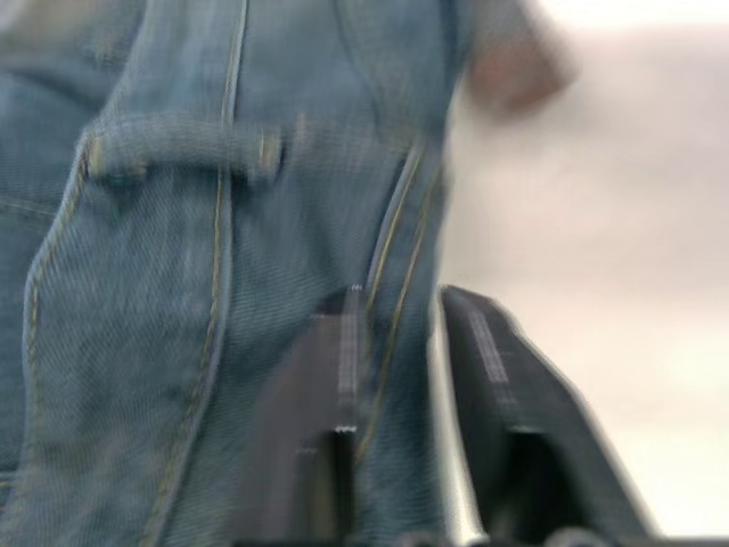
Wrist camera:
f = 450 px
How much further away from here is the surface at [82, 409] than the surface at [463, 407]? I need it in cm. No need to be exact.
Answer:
2 cm.
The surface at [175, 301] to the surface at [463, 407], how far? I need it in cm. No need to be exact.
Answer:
7 cm.
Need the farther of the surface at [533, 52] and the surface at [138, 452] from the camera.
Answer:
The surface at [533, 52].
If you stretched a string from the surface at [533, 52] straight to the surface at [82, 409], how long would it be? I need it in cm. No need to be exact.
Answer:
18 cm.
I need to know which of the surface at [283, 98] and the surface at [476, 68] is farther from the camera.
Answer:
The surface at [476, 68].
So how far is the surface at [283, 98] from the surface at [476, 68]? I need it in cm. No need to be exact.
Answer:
7 cm.
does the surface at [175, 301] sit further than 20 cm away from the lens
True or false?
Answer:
False.
